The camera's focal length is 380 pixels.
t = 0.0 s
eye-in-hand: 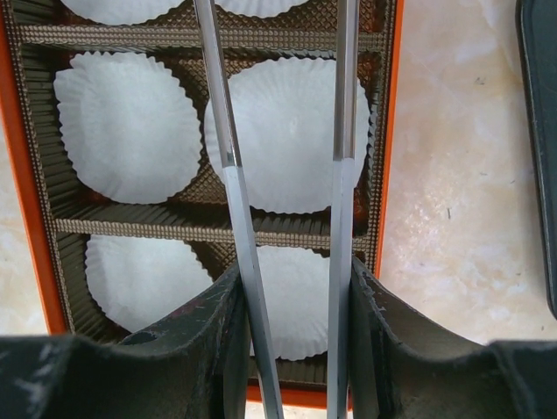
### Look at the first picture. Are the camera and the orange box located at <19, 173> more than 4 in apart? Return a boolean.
True

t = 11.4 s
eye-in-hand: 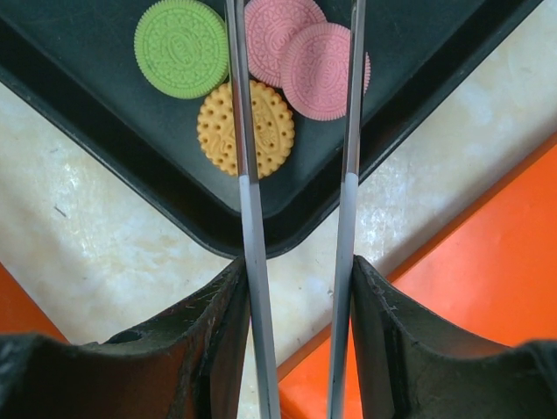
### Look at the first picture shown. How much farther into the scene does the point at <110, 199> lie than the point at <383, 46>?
The point at <110, 199> is farther by 3.3 in.

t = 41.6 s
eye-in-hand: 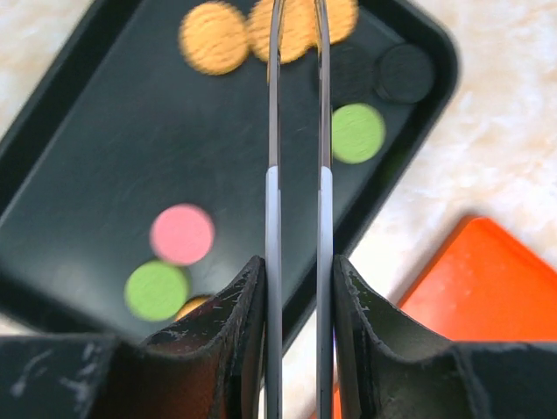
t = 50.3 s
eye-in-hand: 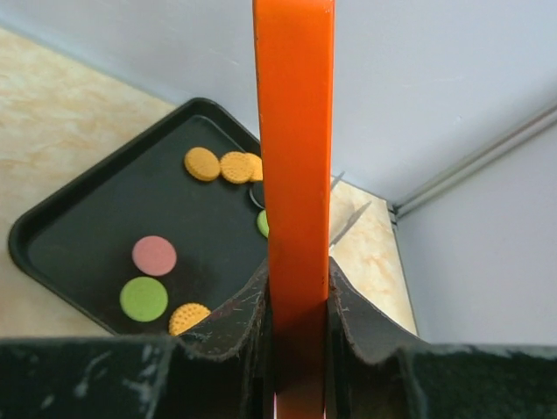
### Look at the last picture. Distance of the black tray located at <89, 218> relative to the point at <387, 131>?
Roughly 18.4 in.

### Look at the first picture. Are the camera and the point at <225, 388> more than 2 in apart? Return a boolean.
True

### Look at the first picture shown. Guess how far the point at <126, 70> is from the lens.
Estimated at 9.6 in.

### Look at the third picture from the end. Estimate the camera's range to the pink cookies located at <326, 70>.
7.1 in from the camera.

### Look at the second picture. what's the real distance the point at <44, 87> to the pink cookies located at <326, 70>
approx 5.1 in

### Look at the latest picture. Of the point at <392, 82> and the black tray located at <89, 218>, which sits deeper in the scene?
The point at <392, 82> is deeper.

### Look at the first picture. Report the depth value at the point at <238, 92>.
Depth: 9.0 in.

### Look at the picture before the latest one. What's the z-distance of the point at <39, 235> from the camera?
Estimated at 11.5 in.

